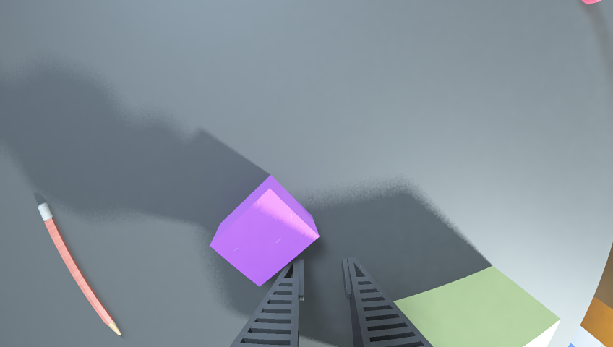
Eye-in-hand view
To be level with pixel (271, 9), the gripper must still advance 5.9 cm.
Measured sideways from the fingers, the position of the block @ (264, 232) is 2.7 cm left.
The block @ (481, 314) lies to the gripper's right.
From the fingertips, the distance to the pencil @ (75, 267) comes to 17.3 cm.
